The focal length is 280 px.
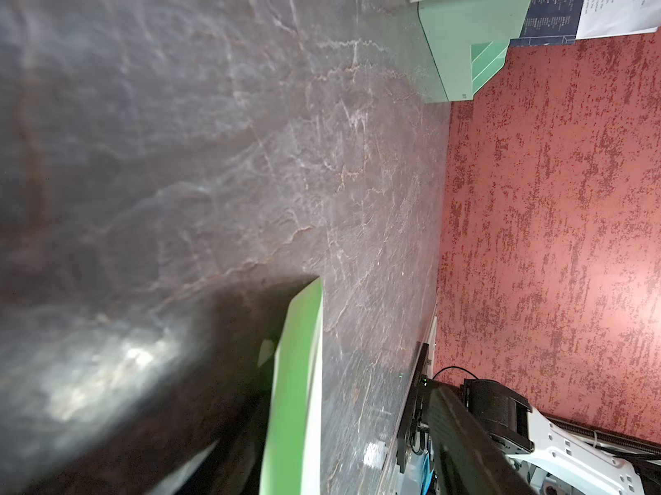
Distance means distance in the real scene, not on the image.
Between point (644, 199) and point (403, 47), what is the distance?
595 millimetres

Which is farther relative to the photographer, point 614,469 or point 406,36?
point 614,469

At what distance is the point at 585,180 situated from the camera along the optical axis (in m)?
0.504

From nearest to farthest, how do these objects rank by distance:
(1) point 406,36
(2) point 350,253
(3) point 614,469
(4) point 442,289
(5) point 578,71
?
(2) point 350,253 < (1) point 406,36 < (3) point 614,469 < (5) point 578,71 < (4) point 442,289

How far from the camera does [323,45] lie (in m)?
0.108

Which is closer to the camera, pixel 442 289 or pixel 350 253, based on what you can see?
pixel 350 253

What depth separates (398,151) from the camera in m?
0.223

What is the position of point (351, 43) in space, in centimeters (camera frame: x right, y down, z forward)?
(1.0, -9.0, 13.0)

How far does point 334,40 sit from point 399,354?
28.7 cm

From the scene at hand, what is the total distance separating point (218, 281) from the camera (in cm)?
7.6

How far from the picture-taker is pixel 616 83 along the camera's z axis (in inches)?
17.77

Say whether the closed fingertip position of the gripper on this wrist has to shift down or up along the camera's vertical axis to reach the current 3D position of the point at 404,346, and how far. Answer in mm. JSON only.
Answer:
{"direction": "down", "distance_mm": 66}

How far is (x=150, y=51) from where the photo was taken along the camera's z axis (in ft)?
0.182

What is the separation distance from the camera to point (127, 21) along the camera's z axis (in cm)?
5.2

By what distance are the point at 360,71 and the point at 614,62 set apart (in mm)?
613

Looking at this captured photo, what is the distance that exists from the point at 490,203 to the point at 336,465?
592mm

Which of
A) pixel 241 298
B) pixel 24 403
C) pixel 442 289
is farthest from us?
pixel 442 289

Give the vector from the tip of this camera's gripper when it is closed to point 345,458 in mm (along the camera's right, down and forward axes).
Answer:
(2, 78, 85)

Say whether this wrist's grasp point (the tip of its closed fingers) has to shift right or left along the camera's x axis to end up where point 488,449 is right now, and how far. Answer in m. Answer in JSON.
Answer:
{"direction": "right", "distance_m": 0.030}

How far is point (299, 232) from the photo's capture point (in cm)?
10.7

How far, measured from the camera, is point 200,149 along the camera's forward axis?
0.067 m

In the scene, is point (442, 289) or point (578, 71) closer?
point (578, 71)

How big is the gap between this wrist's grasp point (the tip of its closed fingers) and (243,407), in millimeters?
35

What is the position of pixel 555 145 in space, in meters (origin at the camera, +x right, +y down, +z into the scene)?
(0.446, -0.189, 0.514)

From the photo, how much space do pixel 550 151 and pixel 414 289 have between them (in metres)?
0.425

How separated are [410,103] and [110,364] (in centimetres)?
26.5

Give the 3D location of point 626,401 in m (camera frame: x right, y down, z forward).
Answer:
(0.659, 0.320, 0.564)
